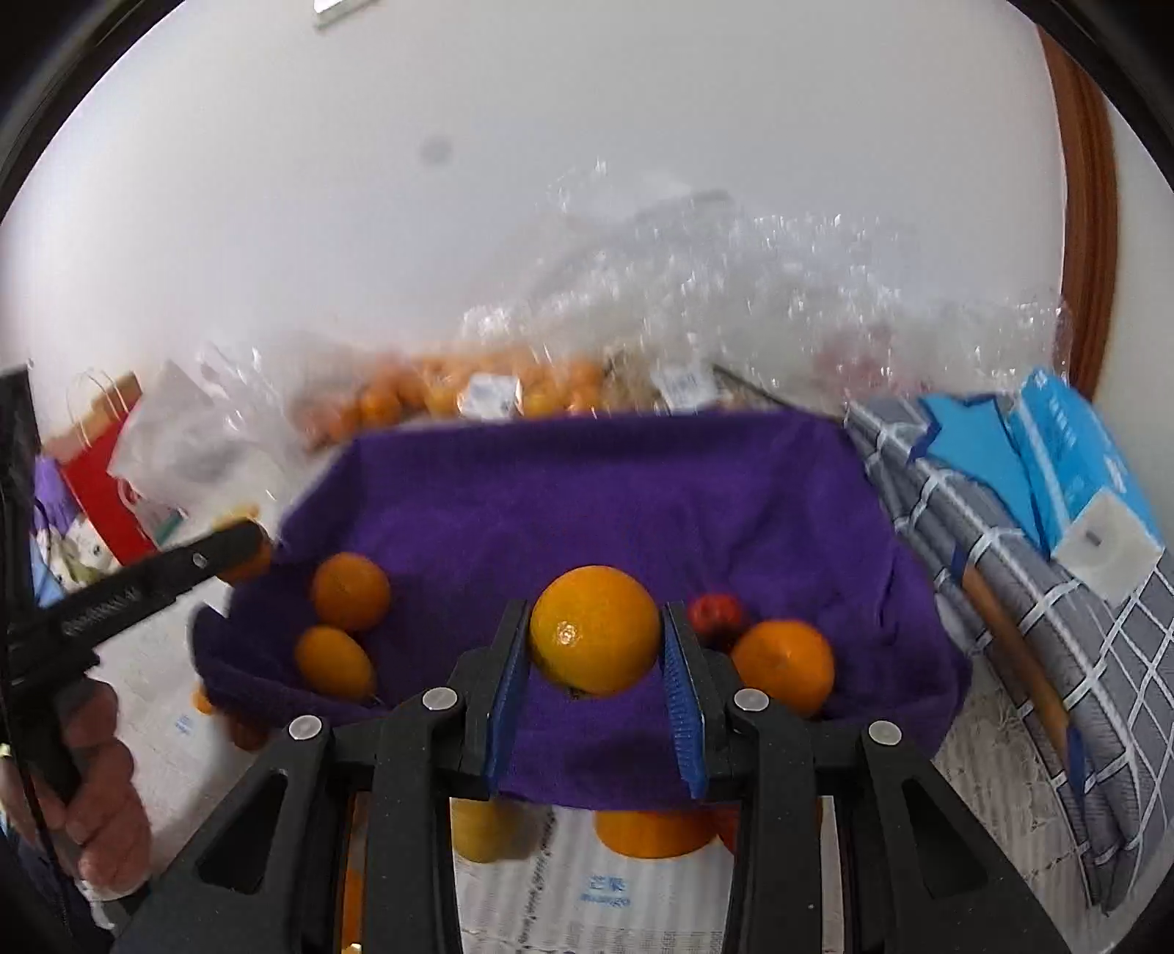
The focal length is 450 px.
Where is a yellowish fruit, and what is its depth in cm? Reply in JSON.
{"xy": [593, 624], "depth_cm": 10.0}
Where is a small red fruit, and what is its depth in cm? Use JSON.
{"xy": [715, 614], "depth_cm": 17.2}
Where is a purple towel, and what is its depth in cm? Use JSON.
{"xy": [764, 508], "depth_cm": 23.5}
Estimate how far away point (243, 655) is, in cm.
16.3
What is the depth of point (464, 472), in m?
0.295
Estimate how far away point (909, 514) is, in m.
0.202
